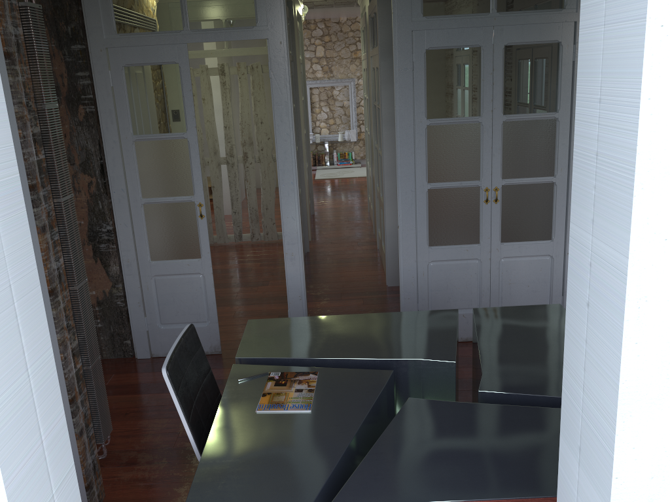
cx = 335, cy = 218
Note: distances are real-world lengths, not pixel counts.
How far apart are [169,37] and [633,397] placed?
11.1 feet

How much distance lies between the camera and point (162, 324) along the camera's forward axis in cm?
419

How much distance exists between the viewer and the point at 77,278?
259cm

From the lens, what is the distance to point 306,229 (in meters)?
6.48

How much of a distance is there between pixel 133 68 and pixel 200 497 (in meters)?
2.80

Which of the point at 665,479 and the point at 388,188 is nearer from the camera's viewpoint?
the point at 665,479

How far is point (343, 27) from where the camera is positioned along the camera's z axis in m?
11.7

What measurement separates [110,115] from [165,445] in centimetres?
209

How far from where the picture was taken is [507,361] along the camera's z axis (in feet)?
8.49

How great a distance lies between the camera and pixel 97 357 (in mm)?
2739

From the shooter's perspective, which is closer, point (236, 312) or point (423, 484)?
point (423, 484)

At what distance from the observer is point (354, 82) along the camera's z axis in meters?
11.9

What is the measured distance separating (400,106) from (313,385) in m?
2.02

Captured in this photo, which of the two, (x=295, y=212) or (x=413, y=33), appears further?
(x=295, y=212)

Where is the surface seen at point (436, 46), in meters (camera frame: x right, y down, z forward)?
(0.65, -1.10, 3.70)

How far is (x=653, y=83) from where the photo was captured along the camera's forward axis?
3.14ft

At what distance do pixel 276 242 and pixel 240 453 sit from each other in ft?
16.2

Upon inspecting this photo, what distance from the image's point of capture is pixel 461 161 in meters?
3.90

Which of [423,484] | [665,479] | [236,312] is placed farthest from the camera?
[236,312]

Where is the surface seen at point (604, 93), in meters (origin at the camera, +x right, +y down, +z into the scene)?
(0.40, -0.19, 0.86)

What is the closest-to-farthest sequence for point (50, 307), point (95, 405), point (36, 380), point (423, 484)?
point (36, 380) < point (423, 484) < point (50, 307) < point (95, 405)

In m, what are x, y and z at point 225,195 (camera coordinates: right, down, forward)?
(-1.60, -0.34, 8.45)

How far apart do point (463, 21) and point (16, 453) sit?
343cm
